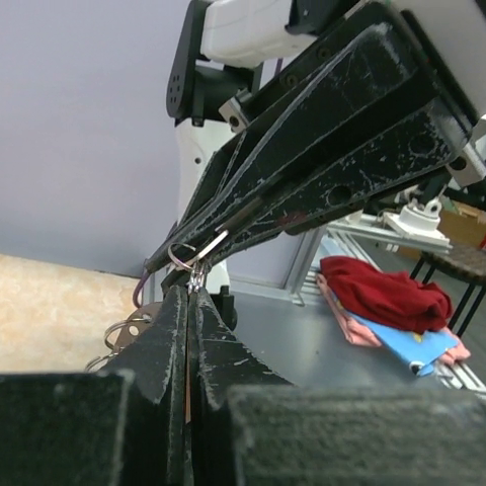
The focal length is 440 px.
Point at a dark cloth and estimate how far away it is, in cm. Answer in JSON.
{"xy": [401, 303], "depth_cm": 77.9}
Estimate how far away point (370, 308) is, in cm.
78.0
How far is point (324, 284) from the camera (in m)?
0.907
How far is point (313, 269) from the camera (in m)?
0.991
